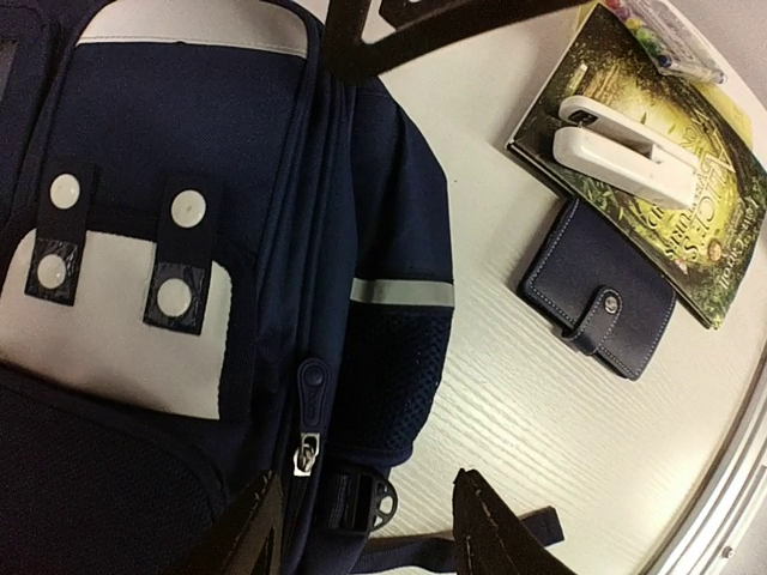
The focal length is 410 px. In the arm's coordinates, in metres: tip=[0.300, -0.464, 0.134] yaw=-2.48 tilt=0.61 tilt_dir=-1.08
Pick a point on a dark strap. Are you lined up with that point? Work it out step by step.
Dark strap: at (433, 554)
Where the gripper would land if lowered vertically: (355, 430)
Offset right in the image ≈ 0.050 m
Offset up in the image ≈ -0.096 m
Image right, in the arm's axes = (cos(yaw), sin(yaw)) = (cos(-2.48), sin(-2.48)) = (-0.789, -0.614)
Image up, in the arm's axes = (-sin(yaw), cos(yaw)) = (0.614, -0.789)
Move = offset right × image right + offset up × image up = 0.050 × (-0.789, -0.614) + (-0.096) × (0.614, -0.789) = (-0.098, 0.045) m
New position = tip + move = (0.300, -0.464) + (-0.098, 0.045) = (0.202, -0.419) m
Length of the move = √((-0.098)² + 0.045²) = 0.108 m
Lined up (within 0.02 m)? 0.108 ≥ 0.02, so no
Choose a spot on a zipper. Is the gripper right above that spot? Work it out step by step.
Zipper: at (313, 377)
Where the gripper would land if lowered vertically: (355, 430)
Offset right in the image ≈ -0.017 m
Offset up in the image ≈ 0.024 m
Image right, in the arm's axes = (cos(yaw), sin(yaw)) = (cos(-2.48), sin(-2.48)) = (-0.789, -0.614)
Image up, in the arm's axes = (-sin(yaw), cos(yaw)) = (0.614, -0.789)
Move = offset right × image right + offset up × image up = -0.017 × (-0.789, -0.614) + 0.024 × (0.614, -0.789) = (0.028, -0.008) m
New position = tip + move = (0.300, -0.464) + (0.028, -0.008) = (0.328, -0.472) m
Length of the move = √(0.028² + (-0.008)²) = 0.029 m
Lined up (within 0.02 m)? 0.029 ≥ 0.02, so no
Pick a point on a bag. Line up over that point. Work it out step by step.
Bag: at (204, 192)
Where the gripper would land if lowered vertically: (355, 430)
Offset right in the image ≈ -0.058 m
Offset up in the image ≈ 0.091 m
Image right, in the arm's axes = (cos(yaw), sin(yaw)) = (cos(-2.48), sin(-2.48)) = (-0.789, -0.614)
Image up, in the arm's axes = (-sin(yaw), cos(yaw)) = (0.614, -0.789)
Move = offset right × image right + offset up × image up = -0.058 × (-0.789, -0.614) + 0.091 × (0.614, -0.789) = (0.102, -0.036) m
New position = tip + move = (0.300, -0.464) + (0.102, -0.036) = (0.402, -0.500) m
Length of the move = √(0.102² + (-0.036)²) = 0.108 m
Already lined up (within 0.02 m)? 0.108 ≥ 0.02, so no
